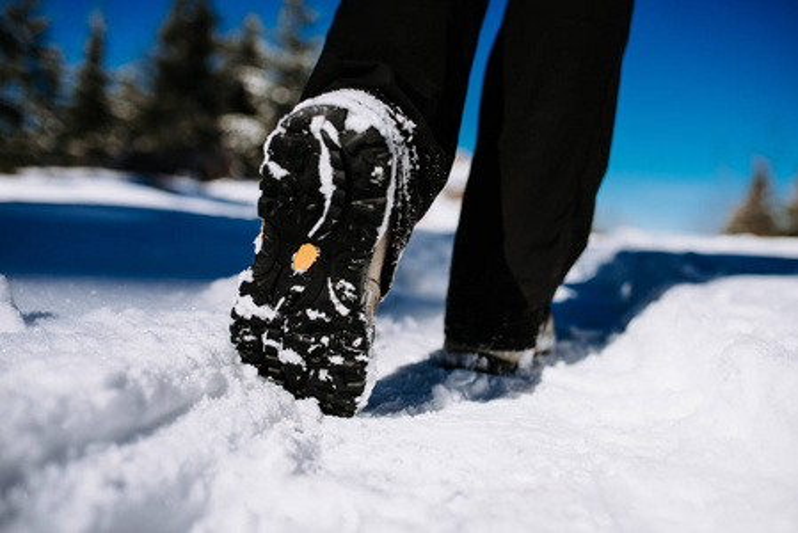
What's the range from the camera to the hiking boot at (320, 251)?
543 millimetres
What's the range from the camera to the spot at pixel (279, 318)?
538 millimetres
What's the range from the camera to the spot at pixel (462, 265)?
746 millimetres
